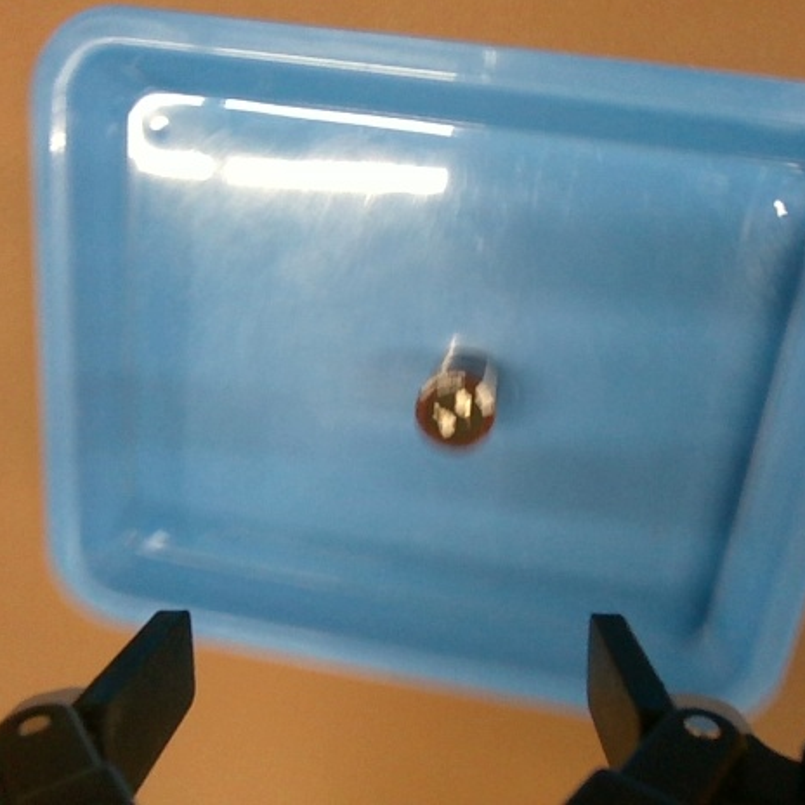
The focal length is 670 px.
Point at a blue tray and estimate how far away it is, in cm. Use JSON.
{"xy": [285, 210], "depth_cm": 28.3}
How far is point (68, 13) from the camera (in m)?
0.272
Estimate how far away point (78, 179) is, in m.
0.270
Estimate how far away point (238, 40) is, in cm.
24.4
